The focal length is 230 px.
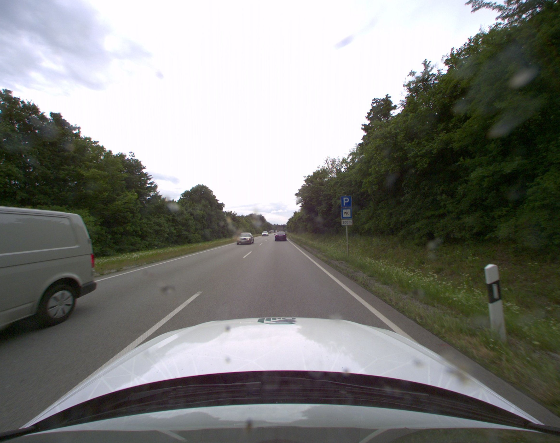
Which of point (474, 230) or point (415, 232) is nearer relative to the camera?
point (474, 230)

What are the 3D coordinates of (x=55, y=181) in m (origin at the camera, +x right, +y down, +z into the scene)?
(-19.67, -3.39, 19.89)

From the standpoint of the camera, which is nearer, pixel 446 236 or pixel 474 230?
pixel 474 230

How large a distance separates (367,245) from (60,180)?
2628cm

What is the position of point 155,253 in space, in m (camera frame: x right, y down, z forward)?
(-9.30, 2.36, 16.92)

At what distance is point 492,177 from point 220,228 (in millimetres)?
59029

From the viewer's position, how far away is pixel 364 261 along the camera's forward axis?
9.90m

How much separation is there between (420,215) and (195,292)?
36.0 ft

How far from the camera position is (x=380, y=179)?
43.9 ft

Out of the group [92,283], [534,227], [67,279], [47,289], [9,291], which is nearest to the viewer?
[9,291]

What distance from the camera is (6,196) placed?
19158 mm

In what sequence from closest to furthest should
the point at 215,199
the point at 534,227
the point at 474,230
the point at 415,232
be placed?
the point at 534,227 < the point at 474,230 < the point at 415,232 < the point at 215,199

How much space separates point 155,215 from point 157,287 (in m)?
33.0

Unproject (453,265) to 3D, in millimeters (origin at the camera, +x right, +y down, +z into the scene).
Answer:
(6036, 1528, 8233)

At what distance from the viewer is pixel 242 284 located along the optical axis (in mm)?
6626

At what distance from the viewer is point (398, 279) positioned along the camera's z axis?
6.43 metres

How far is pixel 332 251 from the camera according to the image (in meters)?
14.7

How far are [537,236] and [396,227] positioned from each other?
797 cm

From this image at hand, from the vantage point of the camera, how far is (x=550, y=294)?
5090mm

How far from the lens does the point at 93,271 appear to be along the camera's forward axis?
4.57 metres

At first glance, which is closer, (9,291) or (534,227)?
(9,291)

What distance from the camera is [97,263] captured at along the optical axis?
4.66 metres

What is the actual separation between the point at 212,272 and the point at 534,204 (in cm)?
985
